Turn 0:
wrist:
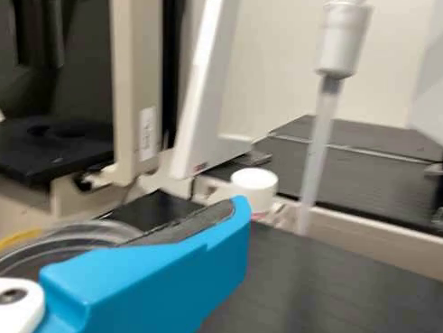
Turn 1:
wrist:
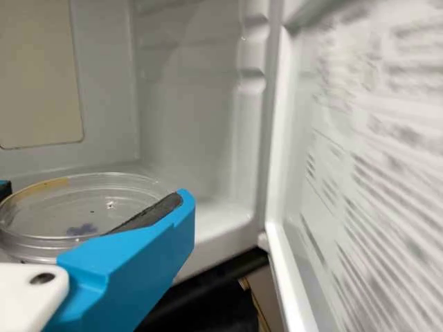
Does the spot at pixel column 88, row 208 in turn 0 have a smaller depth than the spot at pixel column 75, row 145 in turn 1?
No
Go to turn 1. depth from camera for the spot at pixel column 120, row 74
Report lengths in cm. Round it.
44 cm
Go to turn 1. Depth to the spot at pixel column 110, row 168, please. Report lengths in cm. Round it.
45 cm
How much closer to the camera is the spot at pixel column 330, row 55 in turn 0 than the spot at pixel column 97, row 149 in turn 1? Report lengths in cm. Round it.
10 cm
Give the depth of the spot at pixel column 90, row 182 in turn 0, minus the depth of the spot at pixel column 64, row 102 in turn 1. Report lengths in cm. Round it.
9 cm
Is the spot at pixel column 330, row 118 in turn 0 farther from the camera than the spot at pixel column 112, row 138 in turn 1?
No
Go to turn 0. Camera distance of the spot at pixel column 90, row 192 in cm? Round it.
50 cm
